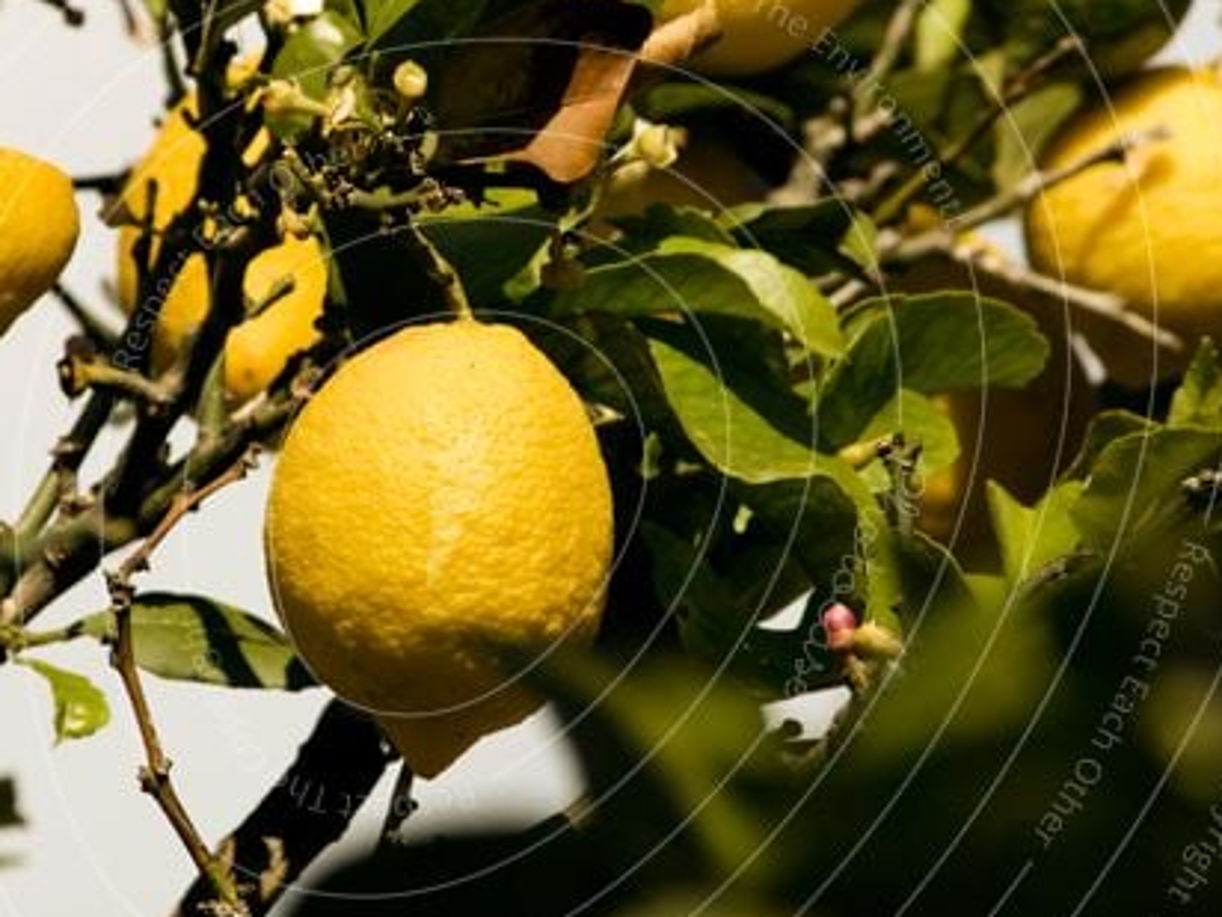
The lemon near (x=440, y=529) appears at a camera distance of 78.2 centimetres.
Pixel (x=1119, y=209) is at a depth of 96.0 centimetres.
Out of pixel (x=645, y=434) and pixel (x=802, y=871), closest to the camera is pixel (x=802, y=871).
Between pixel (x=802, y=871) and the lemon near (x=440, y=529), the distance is 12.6 centimetres.
